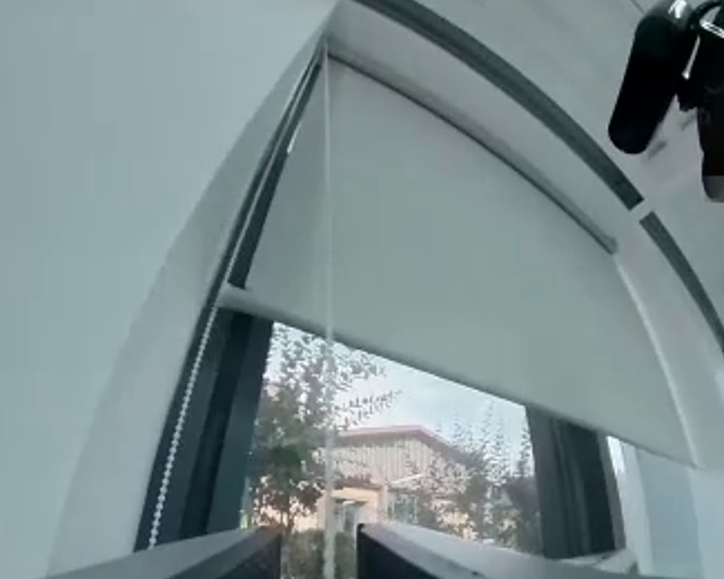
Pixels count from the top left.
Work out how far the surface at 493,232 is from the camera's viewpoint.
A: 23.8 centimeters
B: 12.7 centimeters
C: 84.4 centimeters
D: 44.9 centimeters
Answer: C
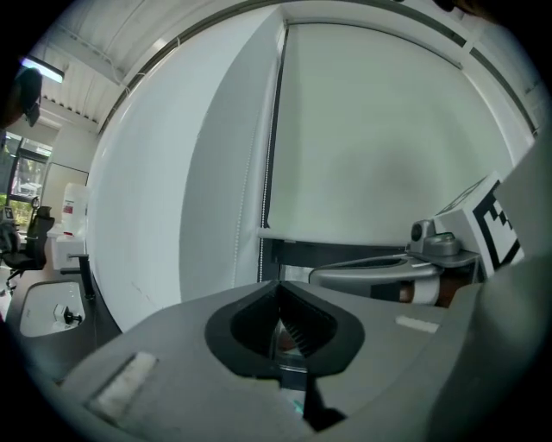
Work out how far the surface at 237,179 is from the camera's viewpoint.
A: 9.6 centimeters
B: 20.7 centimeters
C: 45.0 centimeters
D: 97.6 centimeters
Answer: B
